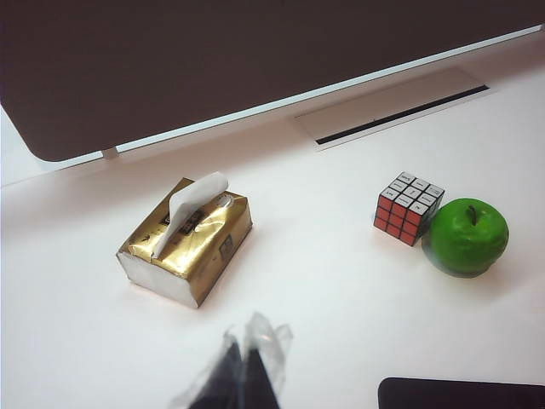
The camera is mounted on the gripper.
Q: Say the black phone is blown leftward. Does it drift toward the edge or the middle of the image?
A: the middle
Q: If I widen the canvas only on the side opposite where the black phone lies relative to the gripper, do I extend the right or left edge?
A: left
Q: Pushing it away from the image centre, which direction does the apple go: right or left?
A: right
Q: From the wrist camera's view, which side of the apple faces toward the gripper: left or right?
A: left
